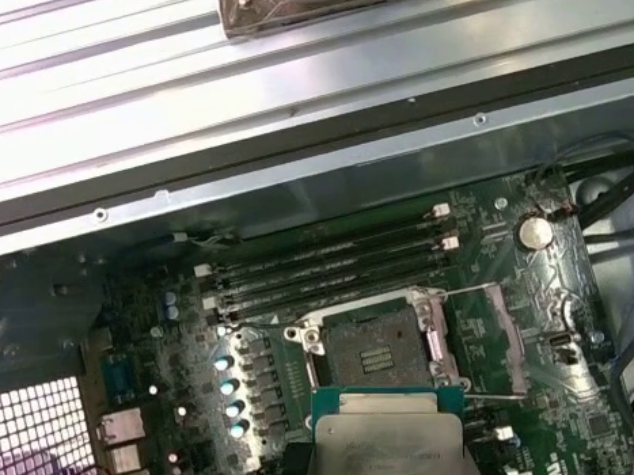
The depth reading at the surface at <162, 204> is 19.5 centimeters.
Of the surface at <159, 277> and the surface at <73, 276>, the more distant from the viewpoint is the surface at <159, 277>.
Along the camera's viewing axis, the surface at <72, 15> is 39.7 centimeters out.
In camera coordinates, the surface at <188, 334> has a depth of 33.8 centimeters.
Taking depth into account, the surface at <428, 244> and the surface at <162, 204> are 18.1 centimeters apart.
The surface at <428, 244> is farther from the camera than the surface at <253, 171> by 13.4 centimeters.
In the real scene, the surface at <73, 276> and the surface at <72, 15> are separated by 21.9 centimeters, point to point.
